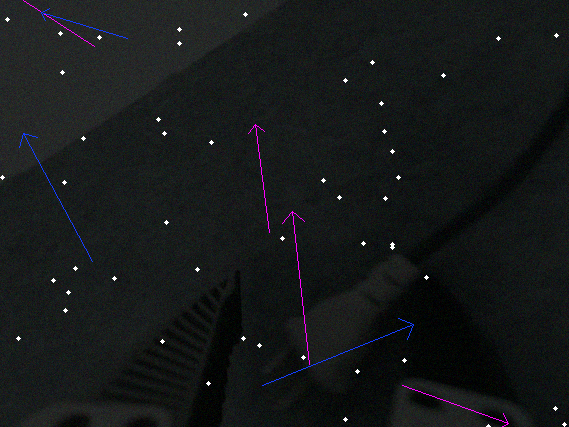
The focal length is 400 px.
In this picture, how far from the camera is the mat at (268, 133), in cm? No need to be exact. Estimated at 15 centimeters.
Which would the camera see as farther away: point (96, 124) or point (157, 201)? Point (96, 124) is the more distant one.
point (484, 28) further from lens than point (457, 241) yes
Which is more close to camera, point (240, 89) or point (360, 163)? Point (360, 163) is nearer the lens.
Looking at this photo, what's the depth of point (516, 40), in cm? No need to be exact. Depth: 13 centimeters.
